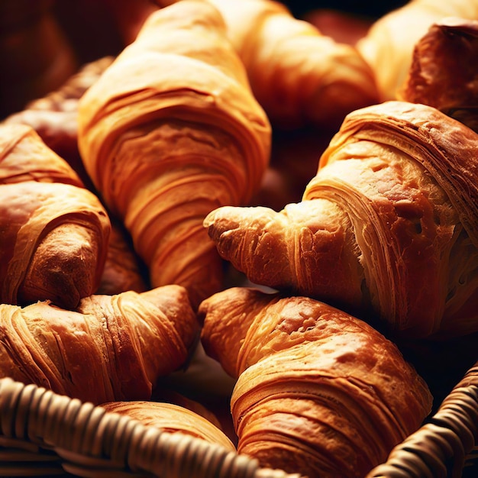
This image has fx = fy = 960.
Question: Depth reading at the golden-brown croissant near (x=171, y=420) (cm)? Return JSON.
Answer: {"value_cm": 49.2}

